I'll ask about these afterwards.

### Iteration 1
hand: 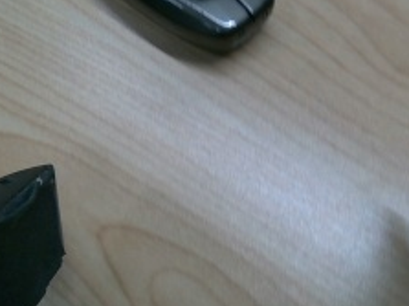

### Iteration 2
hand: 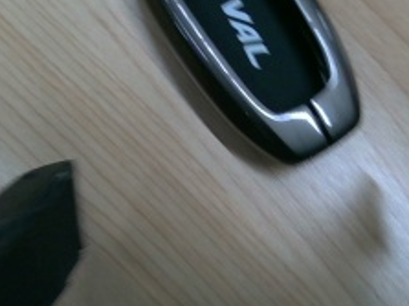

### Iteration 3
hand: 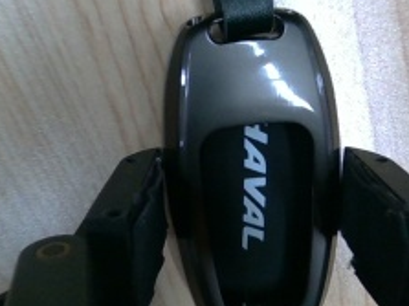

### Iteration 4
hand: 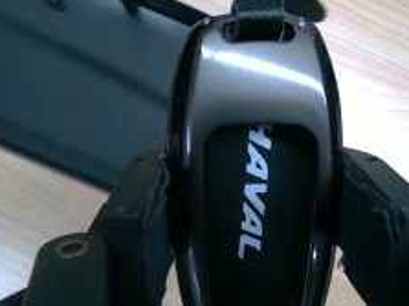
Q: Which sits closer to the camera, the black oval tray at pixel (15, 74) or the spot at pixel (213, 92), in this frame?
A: The spot at pixel (213, 92).
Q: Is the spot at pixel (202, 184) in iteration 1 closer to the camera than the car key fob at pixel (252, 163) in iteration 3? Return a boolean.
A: False
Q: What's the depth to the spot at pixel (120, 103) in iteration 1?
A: Approx. 12.7 cm.
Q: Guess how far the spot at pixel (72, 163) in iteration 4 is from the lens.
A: Approx. 33.1 cm.
